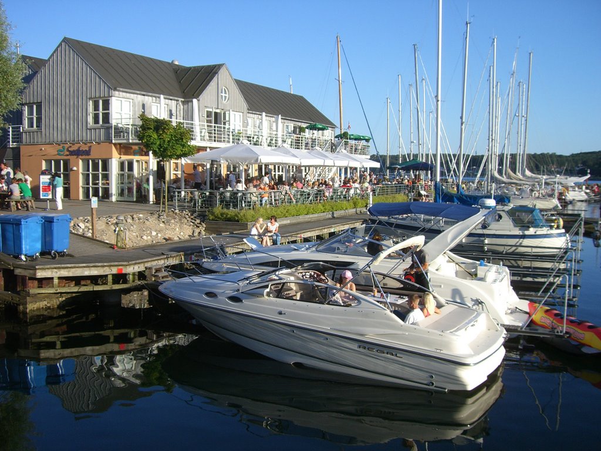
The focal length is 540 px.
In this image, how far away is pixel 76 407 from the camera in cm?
916

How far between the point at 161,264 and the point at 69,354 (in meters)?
4.02

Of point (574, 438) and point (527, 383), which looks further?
point (527, 383)

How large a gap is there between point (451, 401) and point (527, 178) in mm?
48657

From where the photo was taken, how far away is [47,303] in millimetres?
13898

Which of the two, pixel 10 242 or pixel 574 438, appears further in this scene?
pixel 10 242

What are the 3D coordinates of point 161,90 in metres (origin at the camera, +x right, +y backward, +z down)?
(-7.53, -29.19, -7.31)

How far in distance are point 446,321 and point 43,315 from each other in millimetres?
10017

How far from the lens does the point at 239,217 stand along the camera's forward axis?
20812mm

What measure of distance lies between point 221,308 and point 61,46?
22.6 meters

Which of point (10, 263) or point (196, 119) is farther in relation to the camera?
point (196, 119)

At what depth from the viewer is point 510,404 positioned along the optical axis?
9.42 meters

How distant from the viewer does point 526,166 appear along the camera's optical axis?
57.0m

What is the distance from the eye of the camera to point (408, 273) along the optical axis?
11.3 m

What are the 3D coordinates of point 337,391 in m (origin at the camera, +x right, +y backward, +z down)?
(0.68, -9.88, 3.04)

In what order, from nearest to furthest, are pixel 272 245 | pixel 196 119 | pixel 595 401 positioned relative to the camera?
1. pixel 595 401
2. pixel 272 245
3. pixel 196 119

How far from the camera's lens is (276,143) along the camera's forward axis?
114ft

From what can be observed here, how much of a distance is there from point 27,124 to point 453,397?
92.3ft

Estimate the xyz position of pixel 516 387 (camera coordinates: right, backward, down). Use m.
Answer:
(4.04, -10.12, 3.03)

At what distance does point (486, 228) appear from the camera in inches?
850

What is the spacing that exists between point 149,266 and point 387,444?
29.0 feet

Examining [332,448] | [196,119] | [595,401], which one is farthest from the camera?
[196,119]

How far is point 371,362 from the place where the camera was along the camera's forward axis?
32.1 ft
